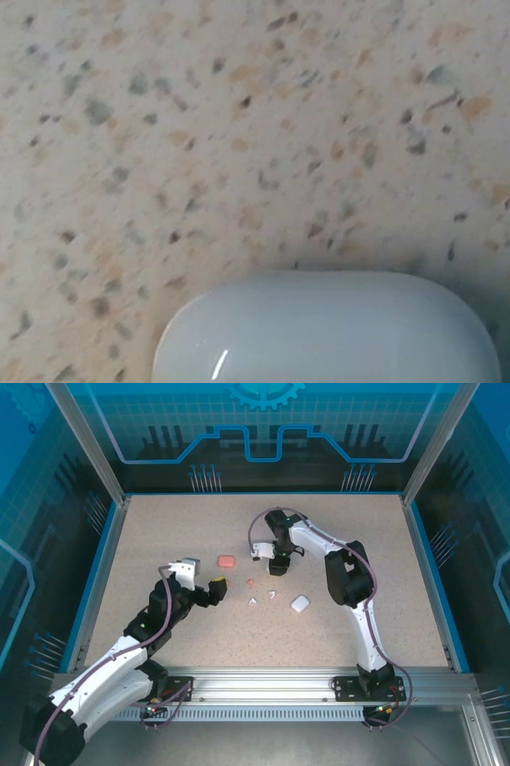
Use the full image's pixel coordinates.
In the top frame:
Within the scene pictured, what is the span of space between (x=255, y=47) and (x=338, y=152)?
0.02m

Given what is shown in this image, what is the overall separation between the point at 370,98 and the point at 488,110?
1.7cm

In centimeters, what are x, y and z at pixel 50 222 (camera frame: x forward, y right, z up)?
(9.4, -3.0, -0.5)

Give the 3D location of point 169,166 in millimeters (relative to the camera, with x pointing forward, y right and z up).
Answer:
(91, -12, 4)

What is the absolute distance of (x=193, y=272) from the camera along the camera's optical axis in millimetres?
94

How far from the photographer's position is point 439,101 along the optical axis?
0.09 metres

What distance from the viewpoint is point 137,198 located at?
0.302 ft

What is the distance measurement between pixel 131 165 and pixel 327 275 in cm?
3.2

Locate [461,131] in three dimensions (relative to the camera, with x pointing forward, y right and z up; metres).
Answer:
(0.087, 0.029, 0.009)

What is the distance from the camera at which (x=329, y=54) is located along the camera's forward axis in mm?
86

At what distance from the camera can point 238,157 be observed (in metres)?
0.09

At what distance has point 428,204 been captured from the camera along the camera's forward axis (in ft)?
0.29

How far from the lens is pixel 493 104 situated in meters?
0.09

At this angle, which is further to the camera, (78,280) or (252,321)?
(78,280)

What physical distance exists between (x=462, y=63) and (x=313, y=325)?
1.64 inches

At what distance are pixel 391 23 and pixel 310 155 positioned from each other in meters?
0.02

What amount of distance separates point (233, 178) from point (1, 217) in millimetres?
34

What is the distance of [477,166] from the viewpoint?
0.09 meters

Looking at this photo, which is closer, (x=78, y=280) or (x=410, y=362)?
(x=410, y=362)

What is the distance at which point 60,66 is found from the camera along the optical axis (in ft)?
0.29
